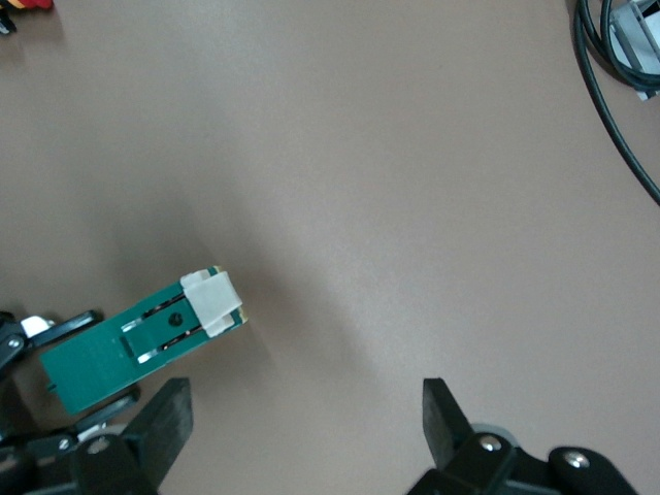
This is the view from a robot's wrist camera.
<question>What depth would a depth sensor at the camera report for the load switch at column 125, row 348 (mm)? A rough figure will do.</question>
<answer>The camera is 245 mm from the load switch at column 125, row 348.</answer>
<question>Find the distance between point column 620, row 451 and the camera. [mm] A rough figure will do.</question>
<answer>Somewhere near 303 mm.</answer>
<question>How far would I have to move to get from the load switch at column 125, row 348 to point column 528, row 158 in a straight line (mm)? A rough figure will do.</question>
<answer>Around 317 mm, point to point.</answer>
<question>Compute the norm of the vector from point column 620, row 451 to point column 482, row 369. [mm] A rough figure will do.</question>
<answer>~126 mm</answer>
<question>What's the depth of point column 482, row 369 in this frame (mm)? A rough figure will do.</question>
<answer>Maybe 298 mm.</answer>
<question>Distance of point column 518, row 221 relative to point column 377, row 324 (mm)? A rough figure will do.</question>
<answer>The distance is about 135 mm.</answer>
<question>Please tell me the depth of point column 377, row 324 as seen from the camera. [mm] A rough figure will do.</question>
<answer>Approximately 293 mm.</answer>
<question>How far is point column 518, row 221 from me, looking through this camera (mm)? A rough figure will do.</question>
<answer>306 mm from the camera.</answer>
